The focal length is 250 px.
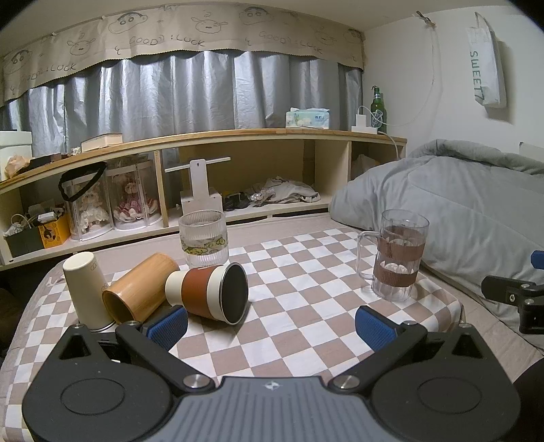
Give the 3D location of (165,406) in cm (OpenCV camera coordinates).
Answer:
(-2.5, 3.7, 4.7)

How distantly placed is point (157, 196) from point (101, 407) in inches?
32.94

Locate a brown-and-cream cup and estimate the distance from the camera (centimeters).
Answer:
(211, 292), 30.1 centimeters

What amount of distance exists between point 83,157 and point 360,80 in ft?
4.401

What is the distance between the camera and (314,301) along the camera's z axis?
1.231 feet

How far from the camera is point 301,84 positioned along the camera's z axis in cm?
103.0

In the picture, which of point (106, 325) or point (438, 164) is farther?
point (438, 164)

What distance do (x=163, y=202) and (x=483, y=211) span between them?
0.885m

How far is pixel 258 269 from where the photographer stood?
1.512ft

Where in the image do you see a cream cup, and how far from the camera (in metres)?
(85,286), 0.281 metres

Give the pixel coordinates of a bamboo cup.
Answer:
(139, 289)

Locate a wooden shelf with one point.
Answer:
[238,190]

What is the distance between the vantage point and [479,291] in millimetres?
436

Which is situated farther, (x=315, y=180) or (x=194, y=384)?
(x=315, y=180)

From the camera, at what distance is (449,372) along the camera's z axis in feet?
0.172

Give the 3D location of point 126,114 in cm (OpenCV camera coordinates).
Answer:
(-57.5, -52.6, 78.8)

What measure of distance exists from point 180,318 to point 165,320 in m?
0.015

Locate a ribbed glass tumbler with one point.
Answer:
(203, 238)

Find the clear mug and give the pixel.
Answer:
(396, 255)

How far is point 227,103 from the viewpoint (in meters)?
0.940

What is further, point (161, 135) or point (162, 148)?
point (161, 135)

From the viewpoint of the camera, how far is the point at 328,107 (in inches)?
43.07

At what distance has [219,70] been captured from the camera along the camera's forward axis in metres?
0.866
